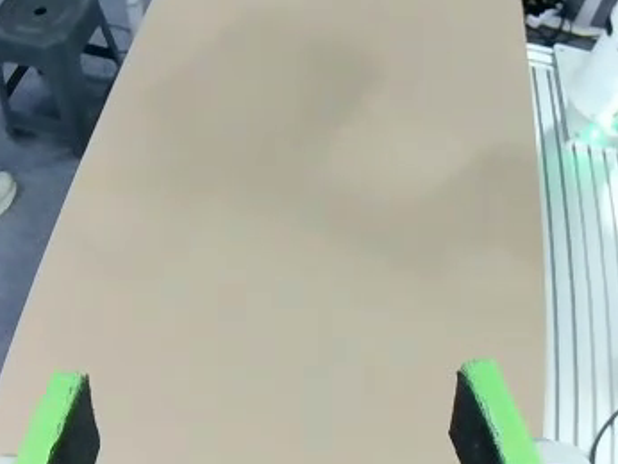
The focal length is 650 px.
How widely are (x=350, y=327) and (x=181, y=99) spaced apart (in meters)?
0.39

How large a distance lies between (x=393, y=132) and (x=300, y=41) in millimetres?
207

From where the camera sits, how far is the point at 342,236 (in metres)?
0.77

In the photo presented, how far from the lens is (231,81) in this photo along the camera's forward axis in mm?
881

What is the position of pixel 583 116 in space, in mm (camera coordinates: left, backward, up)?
(-490, -1073, 200)

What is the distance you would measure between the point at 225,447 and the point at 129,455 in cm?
10.0

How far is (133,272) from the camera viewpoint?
0.72 meters

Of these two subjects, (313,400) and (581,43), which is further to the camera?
(581,43)

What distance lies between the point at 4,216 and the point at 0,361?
44.5 centimetres

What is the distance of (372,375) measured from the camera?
68.8 cm

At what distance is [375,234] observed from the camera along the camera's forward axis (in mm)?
776

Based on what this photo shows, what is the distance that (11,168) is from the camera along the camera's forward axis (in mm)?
1826

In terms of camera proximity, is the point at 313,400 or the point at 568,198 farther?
the point at 568,198

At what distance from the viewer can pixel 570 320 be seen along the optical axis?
89.7cm

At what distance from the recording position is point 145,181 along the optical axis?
78.7 cm

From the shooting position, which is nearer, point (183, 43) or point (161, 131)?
point (161, 131)

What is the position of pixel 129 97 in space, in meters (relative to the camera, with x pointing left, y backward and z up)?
(0.245, -0.852, 0.184)
